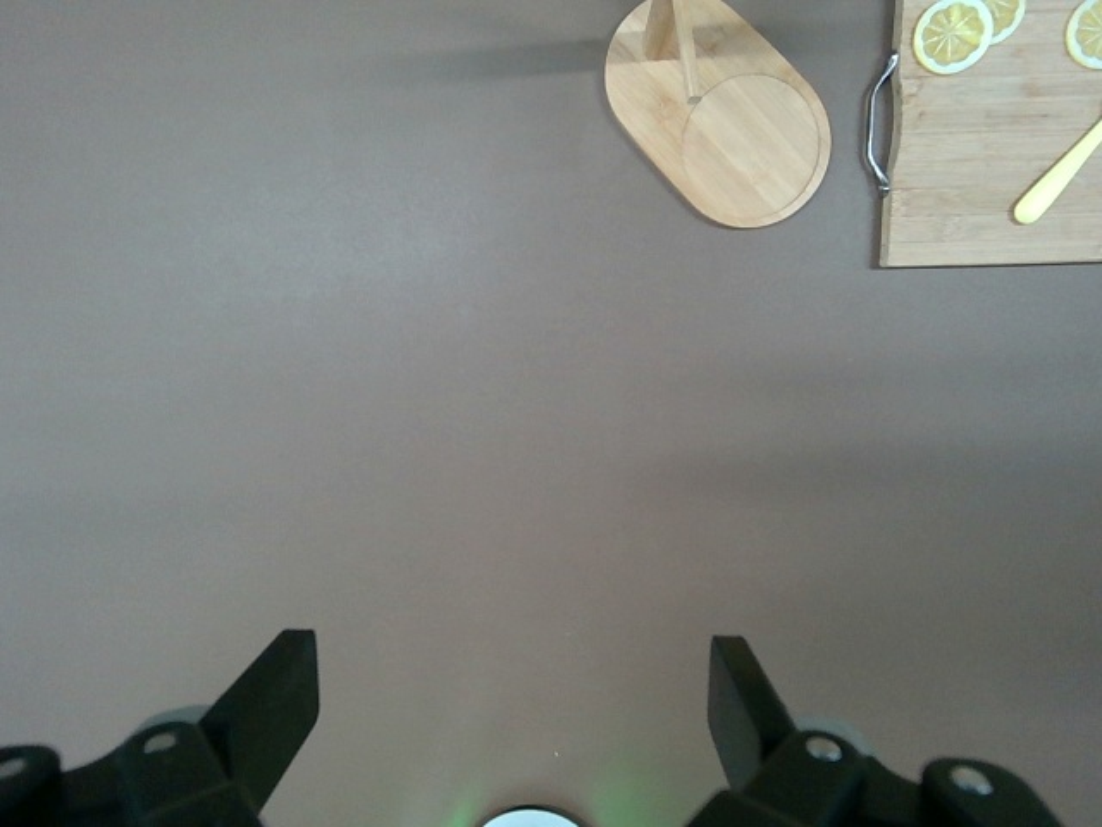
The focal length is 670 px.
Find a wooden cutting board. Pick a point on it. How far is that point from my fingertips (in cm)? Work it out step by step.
Where the fingertips would meet: at (514, 673), depth ≈ 16.4 cm
Wooden cutting board: at (977, 133), depth ≈ 55.9 cm
Ahead = object depth − fingertip depth = 55.9 − 16.4 = 39.5 cm
Right of the fingertips ≈ 36.6 cm
Down from the fingertips ≈ -30.5 cm
Distance = √(ahead² + right² + down²) = √(39.5² + 36.6² + (-30.5)²) = 61.9 cm
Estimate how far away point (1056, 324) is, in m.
0.602
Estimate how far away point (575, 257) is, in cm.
60.3
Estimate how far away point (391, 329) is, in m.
0.619
